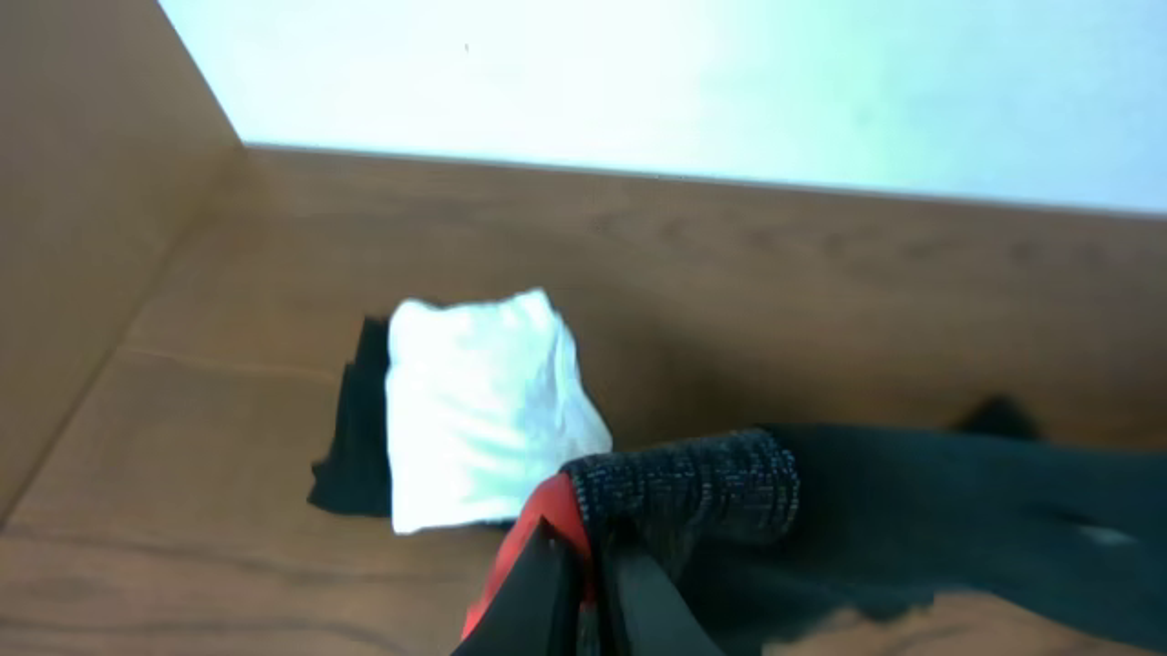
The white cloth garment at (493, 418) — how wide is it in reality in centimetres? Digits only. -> 19.4
